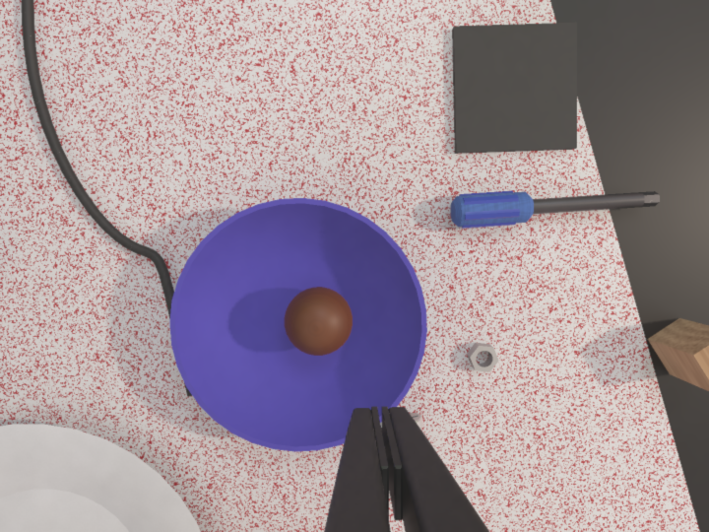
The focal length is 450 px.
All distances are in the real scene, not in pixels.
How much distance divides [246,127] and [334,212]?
0.083 m

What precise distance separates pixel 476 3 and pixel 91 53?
236 millimetres

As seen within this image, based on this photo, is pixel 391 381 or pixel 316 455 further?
pixel 316 455

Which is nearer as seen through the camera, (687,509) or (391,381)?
(391,381)

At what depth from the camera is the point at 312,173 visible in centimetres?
28.0

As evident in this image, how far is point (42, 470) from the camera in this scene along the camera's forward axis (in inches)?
11.04

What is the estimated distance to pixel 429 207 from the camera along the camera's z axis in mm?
283

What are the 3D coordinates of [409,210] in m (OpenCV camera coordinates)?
(0.034, -0.035, 0.283)

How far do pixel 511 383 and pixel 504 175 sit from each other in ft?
0.439

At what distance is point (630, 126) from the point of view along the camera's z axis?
28.4cm

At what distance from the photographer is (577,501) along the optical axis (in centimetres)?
29.9

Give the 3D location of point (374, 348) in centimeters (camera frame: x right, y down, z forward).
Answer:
(1.3, 5.1, 27.9)

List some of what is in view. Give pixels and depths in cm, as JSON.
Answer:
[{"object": "screwdriver", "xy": [523, 206], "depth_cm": 26.5}, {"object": "bowl", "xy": [251, 338], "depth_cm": 28.3}, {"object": "ball", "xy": [318, 321], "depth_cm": 24.3}, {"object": "block", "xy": [684, 351], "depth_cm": 26.2}, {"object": "nut", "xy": [489, 361], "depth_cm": 28.6}, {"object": "tile", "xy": [515, 87], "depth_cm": 27.4}]

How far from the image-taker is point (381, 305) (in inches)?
10.88

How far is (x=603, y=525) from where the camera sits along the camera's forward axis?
301mm

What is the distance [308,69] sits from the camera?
0.904 feet

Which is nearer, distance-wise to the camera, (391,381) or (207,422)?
(391,381)

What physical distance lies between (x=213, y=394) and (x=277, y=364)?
4.3 centimetres
